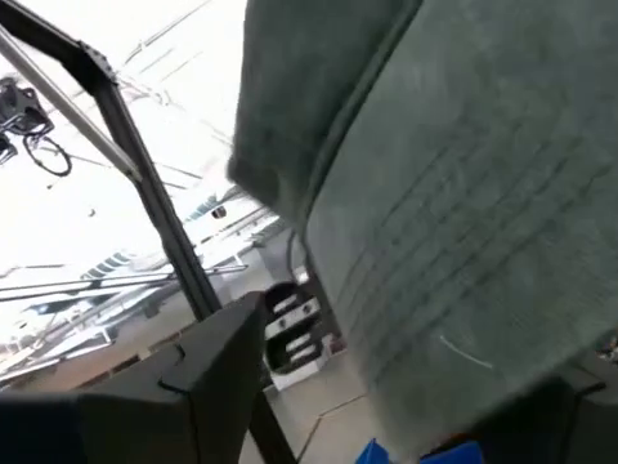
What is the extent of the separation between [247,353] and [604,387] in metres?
0.061

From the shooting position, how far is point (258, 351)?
9.5cm

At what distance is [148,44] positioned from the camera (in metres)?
2.480

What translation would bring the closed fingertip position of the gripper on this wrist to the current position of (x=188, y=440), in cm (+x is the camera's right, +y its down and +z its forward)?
(-2.7, 1.0, -5.2)

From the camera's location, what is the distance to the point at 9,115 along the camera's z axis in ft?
7.029

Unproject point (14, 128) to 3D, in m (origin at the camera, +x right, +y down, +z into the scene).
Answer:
(-1.588, -0.559, 2.226)

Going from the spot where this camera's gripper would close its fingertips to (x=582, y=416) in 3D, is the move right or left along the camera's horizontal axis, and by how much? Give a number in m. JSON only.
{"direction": "right", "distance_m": 0.027}

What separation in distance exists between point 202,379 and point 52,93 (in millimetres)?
623

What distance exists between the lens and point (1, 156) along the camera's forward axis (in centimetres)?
228.4

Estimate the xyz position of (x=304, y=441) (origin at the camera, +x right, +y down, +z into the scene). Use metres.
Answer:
(-0.047, 2.133, 4.208)

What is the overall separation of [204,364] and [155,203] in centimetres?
63.7

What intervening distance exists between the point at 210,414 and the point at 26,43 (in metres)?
0.694

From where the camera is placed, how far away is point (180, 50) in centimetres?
264.3

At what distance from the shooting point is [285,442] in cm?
60.9

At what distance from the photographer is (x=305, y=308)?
0.274 metres

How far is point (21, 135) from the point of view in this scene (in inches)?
90.37

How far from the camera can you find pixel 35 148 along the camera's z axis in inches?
98.24

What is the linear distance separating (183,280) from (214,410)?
23.74 inches

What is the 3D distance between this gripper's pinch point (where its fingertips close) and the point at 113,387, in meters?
0.065

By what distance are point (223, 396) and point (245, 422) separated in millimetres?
19

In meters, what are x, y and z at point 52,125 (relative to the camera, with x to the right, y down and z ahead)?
(-1.480, -0.611, 2.380)
